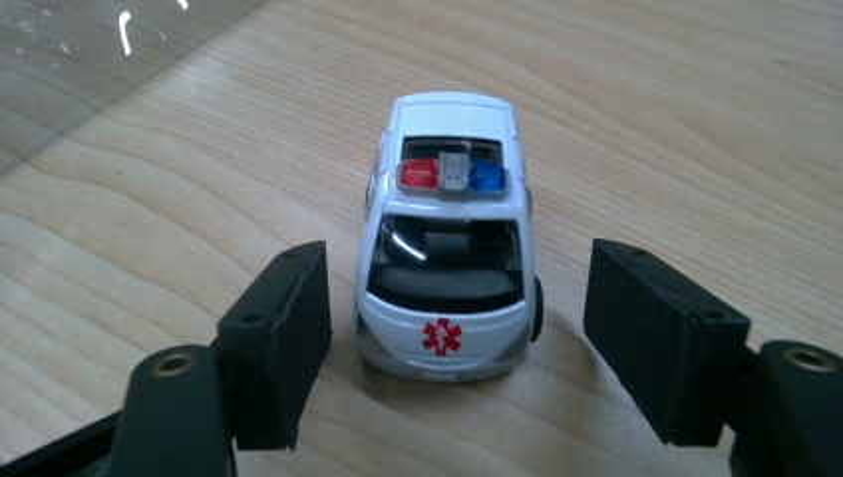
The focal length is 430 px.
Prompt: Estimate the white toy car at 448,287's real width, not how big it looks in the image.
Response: Approx. 0.031m.

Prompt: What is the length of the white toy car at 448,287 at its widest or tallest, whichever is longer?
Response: Approx. 0.064m.

